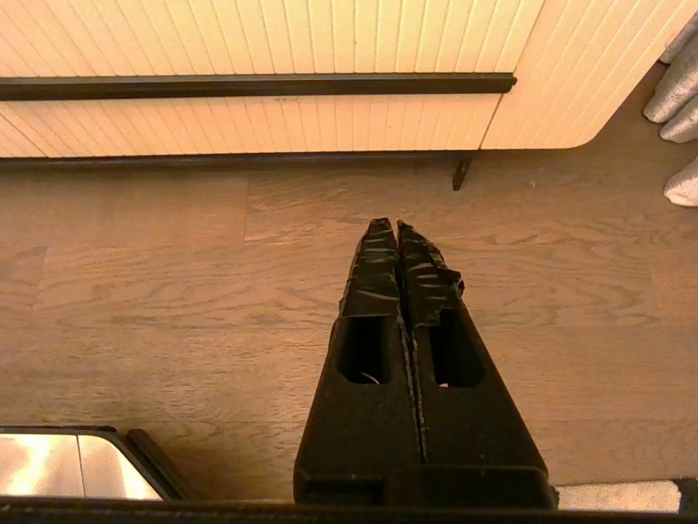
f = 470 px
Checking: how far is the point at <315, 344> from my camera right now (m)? roughly 0.675 m
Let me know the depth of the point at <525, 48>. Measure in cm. roughly 46.2 cm
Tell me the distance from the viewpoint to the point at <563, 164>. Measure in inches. roughly 30.1 in
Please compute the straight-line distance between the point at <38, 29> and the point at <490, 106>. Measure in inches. roughly 18.8 in
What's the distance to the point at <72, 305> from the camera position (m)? roughly 0.704 m
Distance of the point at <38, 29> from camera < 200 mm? no
